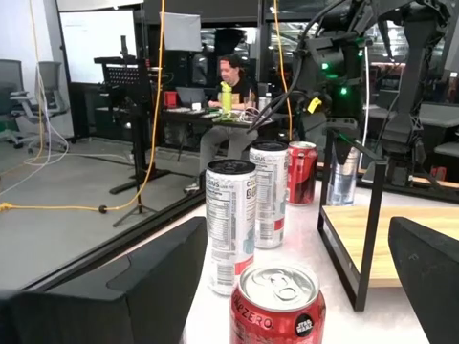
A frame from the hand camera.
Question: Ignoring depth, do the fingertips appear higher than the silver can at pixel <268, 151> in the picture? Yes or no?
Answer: No.

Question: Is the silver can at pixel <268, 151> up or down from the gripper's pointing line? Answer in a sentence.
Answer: The gripper should go down.

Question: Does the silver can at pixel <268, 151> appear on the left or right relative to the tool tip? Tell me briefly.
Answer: Going by the photo, left.

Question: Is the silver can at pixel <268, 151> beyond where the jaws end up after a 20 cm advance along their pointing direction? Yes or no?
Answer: Yes.

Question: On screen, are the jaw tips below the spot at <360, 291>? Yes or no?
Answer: No.

